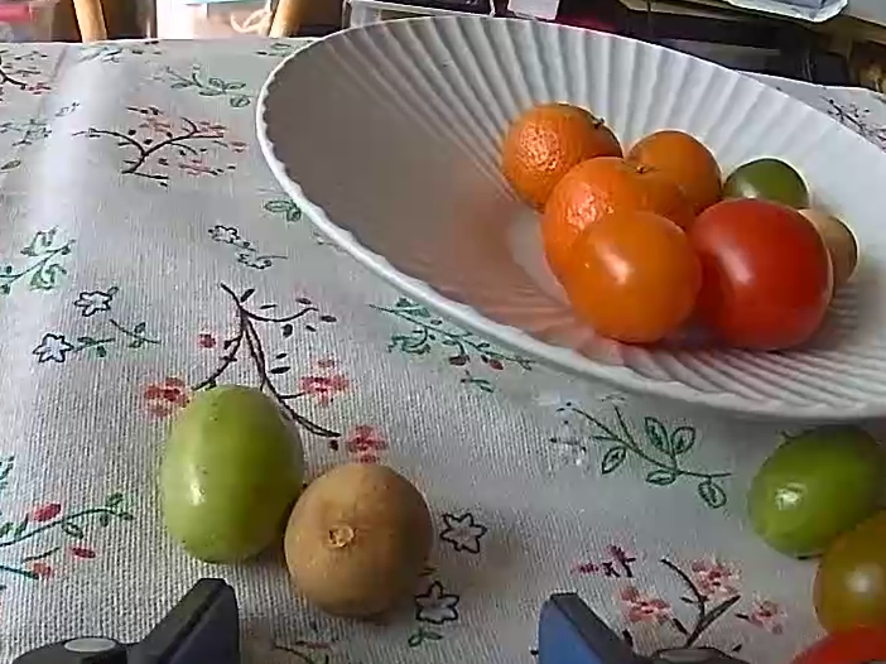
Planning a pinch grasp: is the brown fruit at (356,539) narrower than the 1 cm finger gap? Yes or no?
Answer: no
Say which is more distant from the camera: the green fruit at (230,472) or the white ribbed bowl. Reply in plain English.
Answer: When the green fruit at (230,472) and the white ribbed bowl are compared by camera distance, the farther is the white ribbed bowl.
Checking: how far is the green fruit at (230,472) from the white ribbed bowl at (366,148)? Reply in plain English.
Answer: The 3D distance between the green fruit at (230,472) and the white ribbed bowl comes to 11.8 cm.
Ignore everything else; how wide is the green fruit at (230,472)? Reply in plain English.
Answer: The green fruit at (230,472) measures 2.7 cm across.
